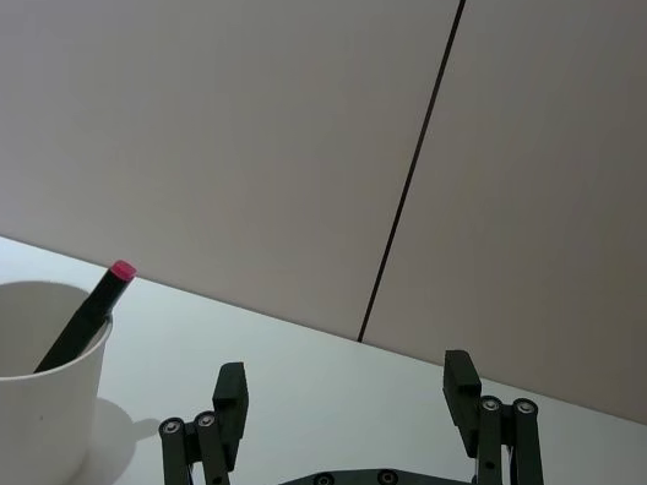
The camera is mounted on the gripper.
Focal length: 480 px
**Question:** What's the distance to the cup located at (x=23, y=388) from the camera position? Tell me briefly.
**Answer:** Roughly 23.7 cm from the viewpoint.

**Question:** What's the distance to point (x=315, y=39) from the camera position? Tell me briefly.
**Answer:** Roughly 37.3 cm from the viewpoint.

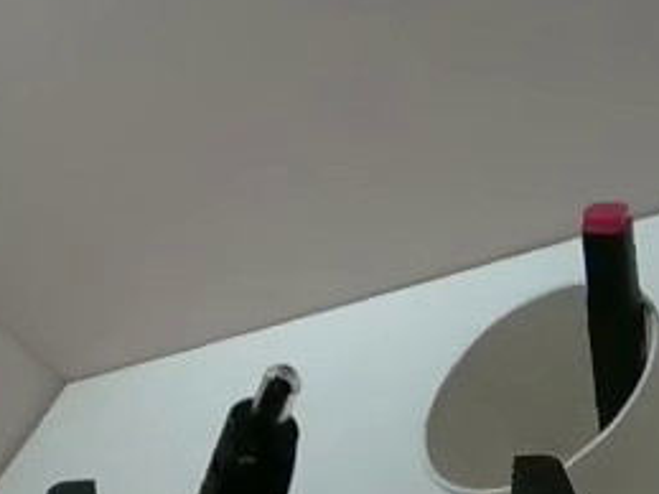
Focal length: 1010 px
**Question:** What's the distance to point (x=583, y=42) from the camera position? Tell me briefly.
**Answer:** Roughly 48.3 cm from the viewpoint.

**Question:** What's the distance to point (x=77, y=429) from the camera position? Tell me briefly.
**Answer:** Roughly 86.1 cm from the viewpoint.

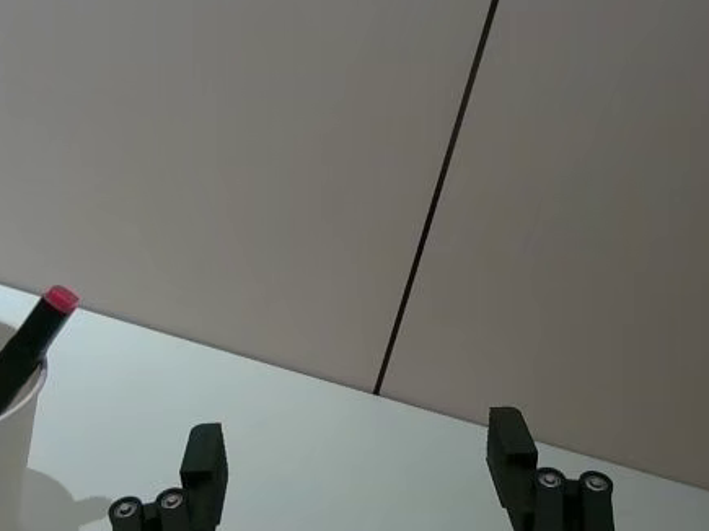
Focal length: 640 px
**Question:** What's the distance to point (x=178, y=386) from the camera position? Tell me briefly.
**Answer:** Roughly 45.1 cm from the viewpoint.

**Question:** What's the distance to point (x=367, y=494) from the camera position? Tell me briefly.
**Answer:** Roughly 40.5 cm from the viewpoint.

